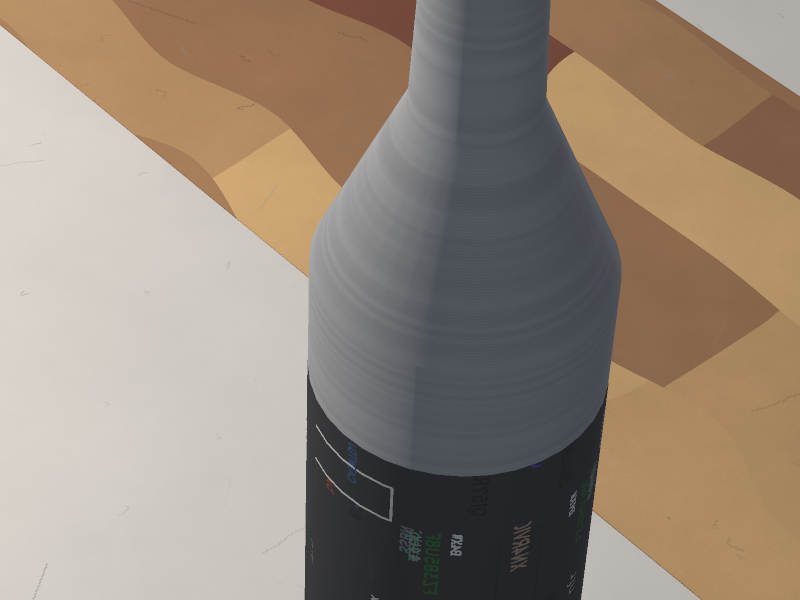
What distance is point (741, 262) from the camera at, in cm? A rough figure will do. Maybe 91 cm.
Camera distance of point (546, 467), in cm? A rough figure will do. Its depth is about 65 cm.
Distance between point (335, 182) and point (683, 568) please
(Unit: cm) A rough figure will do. Around 21 cm, point to point.
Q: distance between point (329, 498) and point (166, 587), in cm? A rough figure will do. It's about 15 cm.
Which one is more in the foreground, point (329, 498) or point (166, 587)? Looks like point (329, 498).
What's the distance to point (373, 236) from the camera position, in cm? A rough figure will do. I'd estimate 61 cm.
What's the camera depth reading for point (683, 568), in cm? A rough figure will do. That's 82 cm.
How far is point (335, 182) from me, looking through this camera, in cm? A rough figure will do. 94 cm from the camera.
